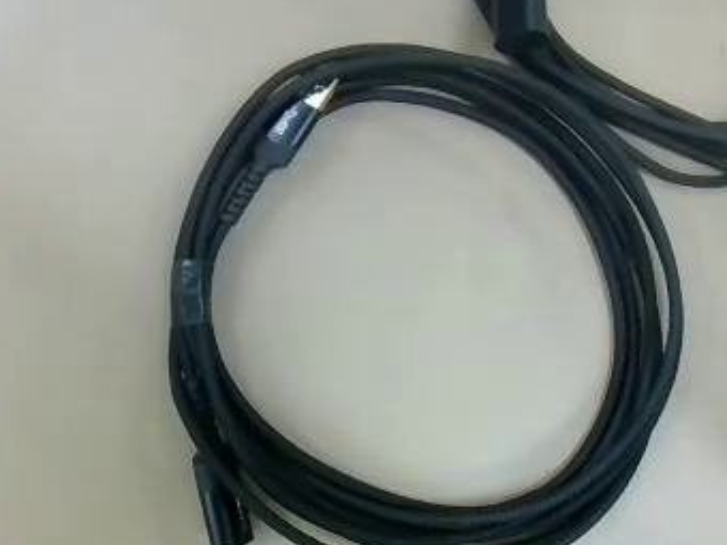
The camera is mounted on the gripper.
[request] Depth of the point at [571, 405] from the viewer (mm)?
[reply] About 249 millimeters from the camera.
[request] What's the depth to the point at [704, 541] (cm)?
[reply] Estimated at 24.7 centimeters.
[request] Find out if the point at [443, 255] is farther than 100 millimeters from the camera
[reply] Yes.
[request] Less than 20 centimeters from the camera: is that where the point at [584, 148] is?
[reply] No.
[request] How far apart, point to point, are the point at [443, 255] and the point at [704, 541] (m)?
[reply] It comes to 0.138 meters.
